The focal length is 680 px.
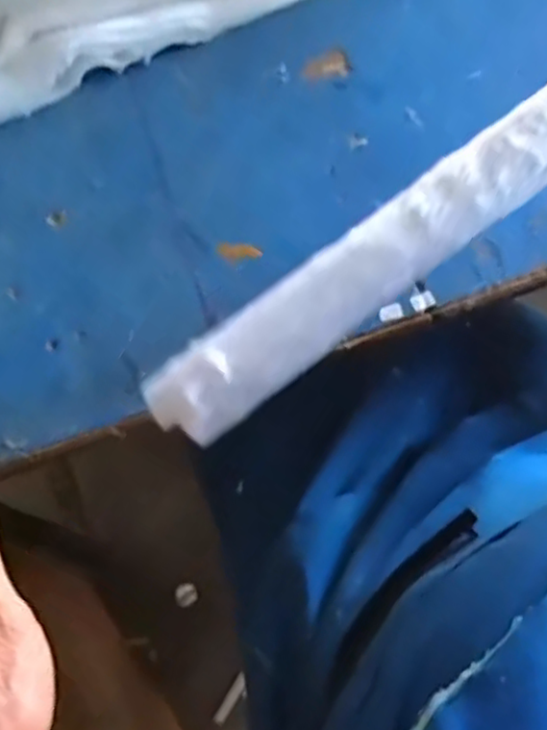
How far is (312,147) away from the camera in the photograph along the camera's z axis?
41.8 centimetres

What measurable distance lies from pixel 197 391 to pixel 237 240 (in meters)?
0.158

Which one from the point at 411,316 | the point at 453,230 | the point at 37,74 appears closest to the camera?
the point at 453,230

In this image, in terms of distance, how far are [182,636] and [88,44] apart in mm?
820

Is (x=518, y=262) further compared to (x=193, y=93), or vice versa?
(x=193, y=93)

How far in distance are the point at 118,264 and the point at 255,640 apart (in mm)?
234

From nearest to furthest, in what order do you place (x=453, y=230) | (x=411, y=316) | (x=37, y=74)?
(x=453, y=230) < (x=411, y=316) < (x=37, y=74)

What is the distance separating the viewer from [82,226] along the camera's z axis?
1.344ft

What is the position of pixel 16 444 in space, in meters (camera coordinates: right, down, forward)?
(-0.127, 0.043, 0.354)

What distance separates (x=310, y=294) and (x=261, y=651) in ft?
0.778

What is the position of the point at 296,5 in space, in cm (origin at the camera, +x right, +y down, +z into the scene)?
(1.8, -21.9, 46.1)

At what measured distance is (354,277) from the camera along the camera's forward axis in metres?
0.260

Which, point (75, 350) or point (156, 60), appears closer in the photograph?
point (75, 350)

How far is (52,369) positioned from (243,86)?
0.678 ft

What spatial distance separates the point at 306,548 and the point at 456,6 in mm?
355

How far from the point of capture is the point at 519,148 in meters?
0.255

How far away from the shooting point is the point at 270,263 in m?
0.384

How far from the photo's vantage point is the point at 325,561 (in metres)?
0.399

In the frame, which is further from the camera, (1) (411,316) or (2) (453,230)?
(1) (411,316)

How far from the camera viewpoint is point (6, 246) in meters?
0.406

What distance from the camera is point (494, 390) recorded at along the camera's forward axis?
0.479 meters

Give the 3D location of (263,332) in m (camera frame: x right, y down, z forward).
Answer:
(-0.002, -0.010, 0.260)

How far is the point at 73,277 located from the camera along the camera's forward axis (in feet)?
1.295
